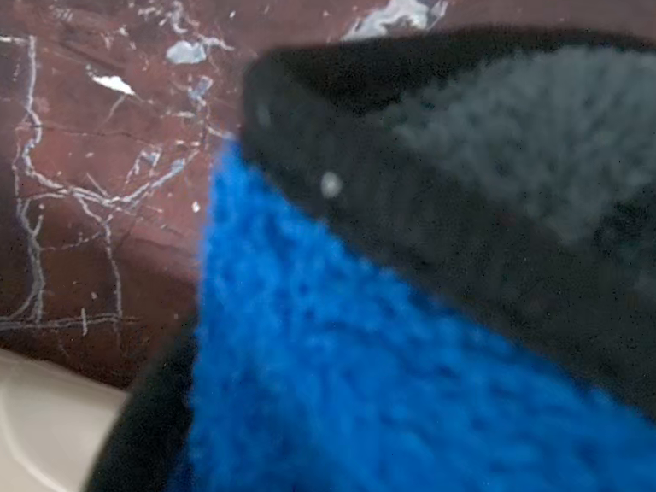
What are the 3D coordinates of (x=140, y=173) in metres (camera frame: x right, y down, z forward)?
(-0.064, -0.023, 0.204)

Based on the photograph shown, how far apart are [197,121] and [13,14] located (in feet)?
0.24

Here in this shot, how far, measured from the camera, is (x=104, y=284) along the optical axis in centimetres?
21.2

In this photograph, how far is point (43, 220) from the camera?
213 mm

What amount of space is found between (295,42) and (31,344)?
0.14 m

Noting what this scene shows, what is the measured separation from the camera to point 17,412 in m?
0.15

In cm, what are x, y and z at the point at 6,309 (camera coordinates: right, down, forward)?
(-11.7, 2.2, 22.0)

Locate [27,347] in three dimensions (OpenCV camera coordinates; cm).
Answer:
(-11.0, 3.5, 22.0)

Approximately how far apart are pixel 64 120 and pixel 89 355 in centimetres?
7.8

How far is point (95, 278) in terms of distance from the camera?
8.35 inches

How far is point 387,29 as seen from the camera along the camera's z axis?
0.18 meters

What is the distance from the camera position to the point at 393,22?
18.3cm

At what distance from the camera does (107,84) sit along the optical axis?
0.664ft

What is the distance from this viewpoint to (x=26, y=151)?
0.21 metres

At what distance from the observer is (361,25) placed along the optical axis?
0.606 feet
